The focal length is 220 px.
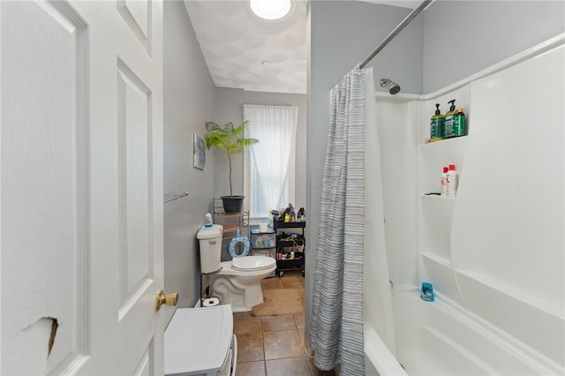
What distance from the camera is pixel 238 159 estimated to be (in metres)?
3.32

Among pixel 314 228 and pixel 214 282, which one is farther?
pixel 214 282

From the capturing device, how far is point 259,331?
1.99 m

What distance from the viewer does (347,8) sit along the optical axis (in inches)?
65.1

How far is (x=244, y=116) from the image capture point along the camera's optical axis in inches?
128

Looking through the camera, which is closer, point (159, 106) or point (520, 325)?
point (159, 106)

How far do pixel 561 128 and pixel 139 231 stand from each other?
1.65 meters

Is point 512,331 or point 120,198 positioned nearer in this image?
point 120,198

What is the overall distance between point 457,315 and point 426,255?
0.40 meters

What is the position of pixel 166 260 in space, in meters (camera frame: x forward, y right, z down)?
(1.34, -0.70, 0.44)

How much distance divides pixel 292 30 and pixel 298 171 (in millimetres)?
1896

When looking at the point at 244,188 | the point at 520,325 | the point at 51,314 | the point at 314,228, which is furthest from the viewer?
the point at 244,188

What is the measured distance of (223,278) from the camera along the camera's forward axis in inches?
89.3

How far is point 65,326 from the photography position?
1.13 feet

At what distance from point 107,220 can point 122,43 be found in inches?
15.9

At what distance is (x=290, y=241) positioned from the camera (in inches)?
126

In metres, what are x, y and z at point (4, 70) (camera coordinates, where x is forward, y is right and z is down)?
(0.25, -0.32, -0.13)

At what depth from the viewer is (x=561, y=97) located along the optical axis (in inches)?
37.1

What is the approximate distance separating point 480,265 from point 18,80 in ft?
5.98

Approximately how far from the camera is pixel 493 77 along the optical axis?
3.90 feet

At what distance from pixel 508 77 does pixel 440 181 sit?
66cm

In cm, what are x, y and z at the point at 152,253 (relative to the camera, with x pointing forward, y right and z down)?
(70, -41, 21)

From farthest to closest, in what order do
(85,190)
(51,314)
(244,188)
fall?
(244,188), (85,190), (51,314)
